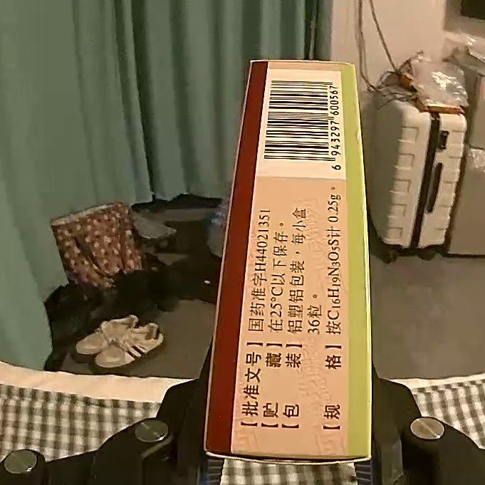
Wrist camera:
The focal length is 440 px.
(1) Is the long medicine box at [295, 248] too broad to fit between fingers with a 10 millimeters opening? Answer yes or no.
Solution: yes
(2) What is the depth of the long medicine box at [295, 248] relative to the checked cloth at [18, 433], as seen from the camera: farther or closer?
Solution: closer
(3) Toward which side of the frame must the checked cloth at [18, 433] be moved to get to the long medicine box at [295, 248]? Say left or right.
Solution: right
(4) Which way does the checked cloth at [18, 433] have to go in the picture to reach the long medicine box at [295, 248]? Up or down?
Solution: up
